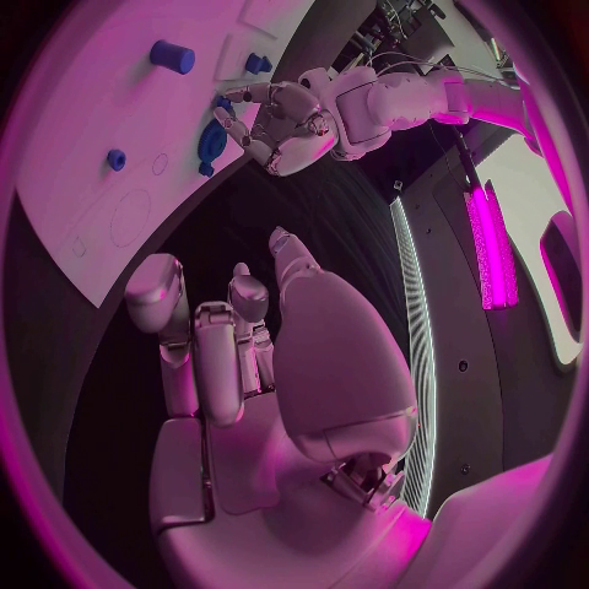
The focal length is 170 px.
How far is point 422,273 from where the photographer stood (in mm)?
1589

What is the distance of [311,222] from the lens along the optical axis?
0.99m

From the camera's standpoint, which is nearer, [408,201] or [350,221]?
[350,221]

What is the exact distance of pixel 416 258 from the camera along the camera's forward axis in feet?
5.68

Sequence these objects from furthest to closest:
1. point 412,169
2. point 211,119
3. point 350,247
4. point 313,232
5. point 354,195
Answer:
1. point 412,169
2. point 354,195
3. point 350,247
4. point 313,232
5. point 211,119

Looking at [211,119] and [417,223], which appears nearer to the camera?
[211,119]

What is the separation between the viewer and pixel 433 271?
145.7 centimetres

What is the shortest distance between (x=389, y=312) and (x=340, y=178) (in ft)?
3.85

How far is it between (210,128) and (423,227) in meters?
2.55

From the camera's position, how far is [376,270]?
1390mm

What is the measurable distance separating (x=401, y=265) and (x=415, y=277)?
0.931 feet

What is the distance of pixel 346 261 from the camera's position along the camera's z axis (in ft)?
3.67

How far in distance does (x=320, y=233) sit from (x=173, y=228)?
0.89 meters

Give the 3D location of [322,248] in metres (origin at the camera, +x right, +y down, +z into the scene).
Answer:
(0.199, -0.225, 0.988)

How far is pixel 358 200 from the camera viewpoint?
1.62 m

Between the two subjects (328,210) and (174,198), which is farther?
(328,210)

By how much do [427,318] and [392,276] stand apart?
53.8cm

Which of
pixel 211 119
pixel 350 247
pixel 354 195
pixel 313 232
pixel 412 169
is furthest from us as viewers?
pixel 412 169

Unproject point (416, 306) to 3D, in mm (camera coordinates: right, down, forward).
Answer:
(1430, 109, 1537)

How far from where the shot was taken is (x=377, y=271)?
139.6cm

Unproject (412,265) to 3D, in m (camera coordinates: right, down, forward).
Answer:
(1.576, -0.292, 1.756)

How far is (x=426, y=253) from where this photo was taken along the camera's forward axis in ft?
5.28

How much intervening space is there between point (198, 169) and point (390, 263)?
197.5 centimetres
